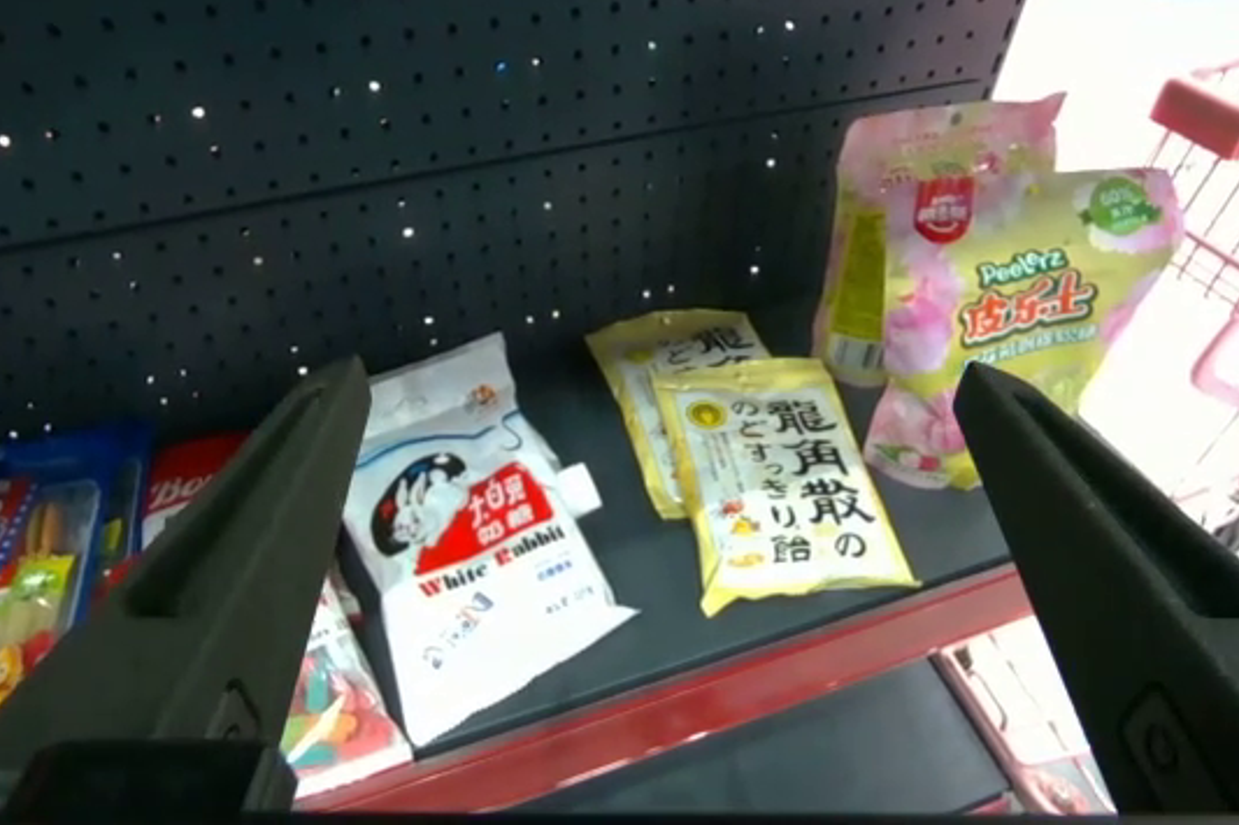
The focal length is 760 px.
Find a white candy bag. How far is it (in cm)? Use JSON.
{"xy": [496, 593], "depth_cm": 43.4}
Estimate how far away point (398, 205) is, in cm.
50.7
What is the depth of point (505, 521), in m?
0.455
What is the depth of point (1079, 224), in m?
0.435
